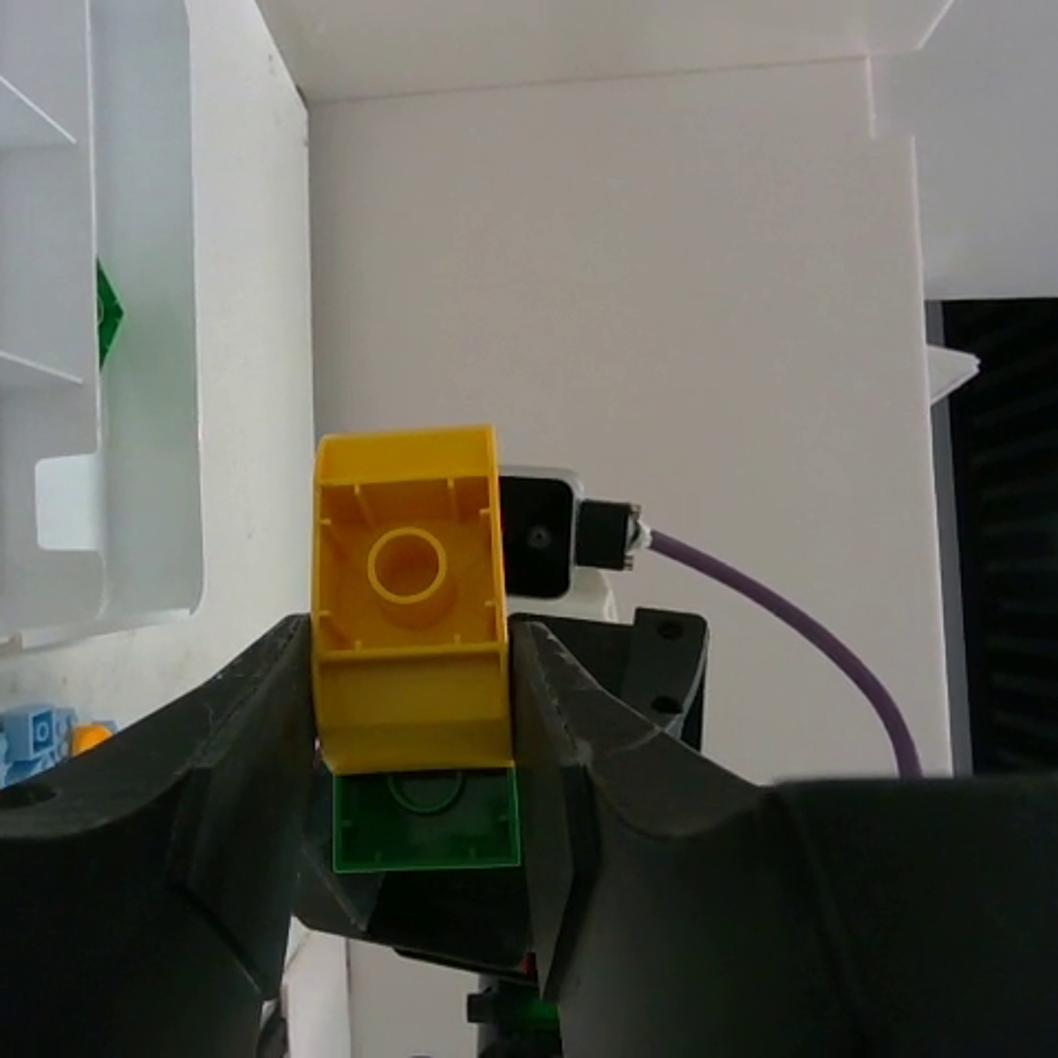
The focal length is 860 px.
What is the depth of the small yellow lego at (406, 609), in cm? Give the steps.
Real size ≈ 5.8 cm
Edge pixels: (398, 432), (415, 769)
Size in the image = √((415 − 398)² + (769 − 432)²) = 337 px
Depth = focal length × real size ÷ size in the image = 860 × 5.8 ÷ 337 = 14.8 cm
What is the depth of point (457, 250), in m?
0.788
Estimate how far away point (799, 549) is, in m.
0.754
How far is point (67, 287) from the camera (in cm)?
28.3
